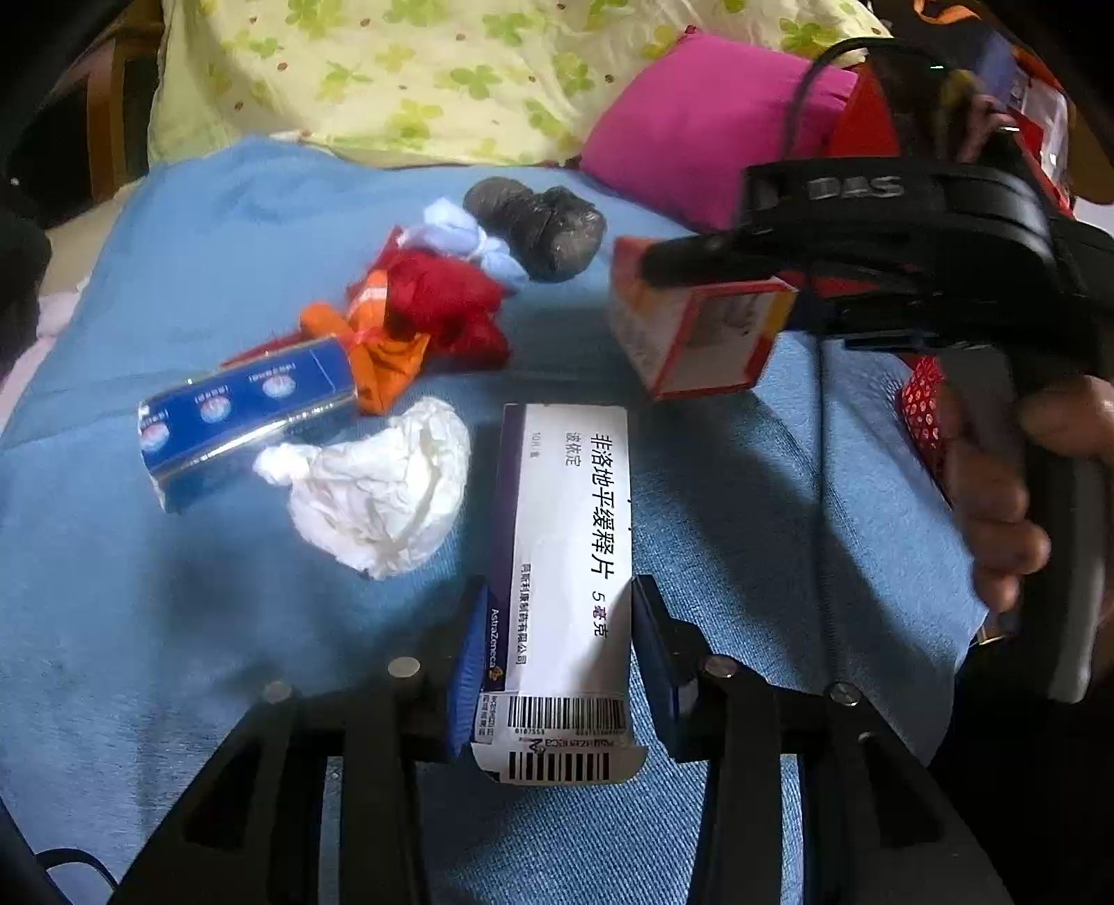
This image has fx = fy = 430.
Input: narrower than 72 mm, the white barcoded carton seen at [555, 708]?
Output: yes
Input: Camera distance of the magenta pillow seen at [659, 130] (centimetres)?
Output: 38.9 cm
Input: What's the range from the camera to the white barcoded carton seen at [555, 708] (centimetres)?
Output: 8.6 cm
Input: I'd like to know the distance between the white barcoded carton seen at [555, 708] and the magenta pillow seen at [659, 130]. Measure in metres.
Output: 0.585 m
